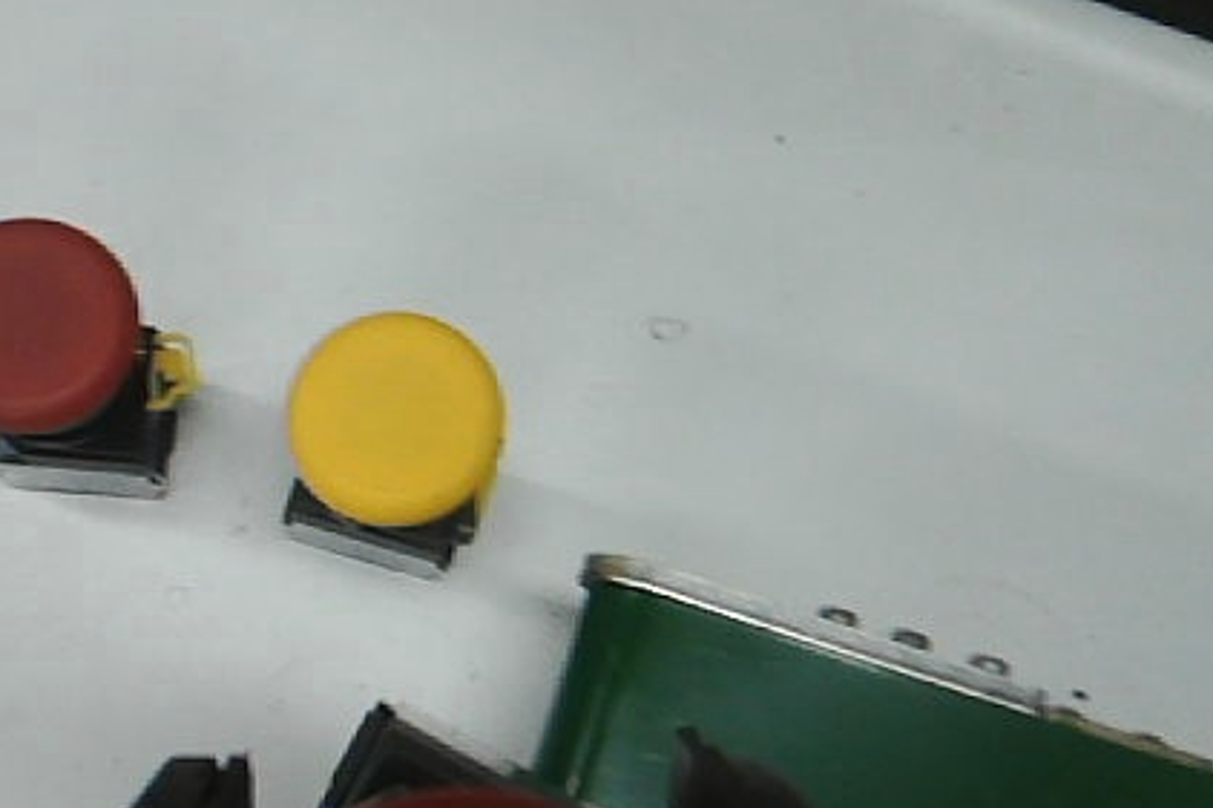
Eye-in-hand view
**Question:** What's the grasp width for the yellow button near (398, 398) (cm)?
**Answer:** 3.7

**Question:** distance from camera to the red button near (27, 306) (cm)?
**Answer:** 24.1

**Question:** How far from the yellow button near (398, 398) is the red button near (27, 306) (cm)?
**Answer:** 6.5

